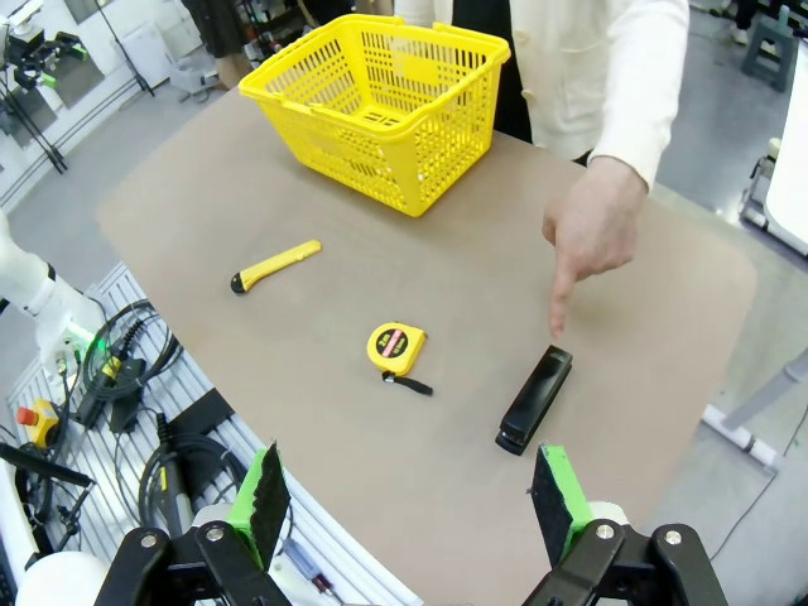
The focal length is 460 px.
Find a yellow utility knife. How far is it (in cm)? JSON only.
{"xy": [274, 265], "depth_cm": 64.7}
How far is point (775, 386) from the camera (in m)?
0.91
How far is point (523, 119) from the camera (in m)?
0.77
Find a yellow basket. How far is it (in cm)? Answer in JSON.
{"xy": [380, 104], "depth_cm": 79.5}
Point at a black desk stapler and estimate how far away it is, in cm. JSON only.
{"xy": [537, 399], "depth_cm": 44.2}
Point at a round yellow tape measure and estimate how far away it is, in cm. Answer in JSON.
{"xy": [394, 350], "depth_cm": 52.6}
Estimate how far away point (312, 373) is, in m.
0.56
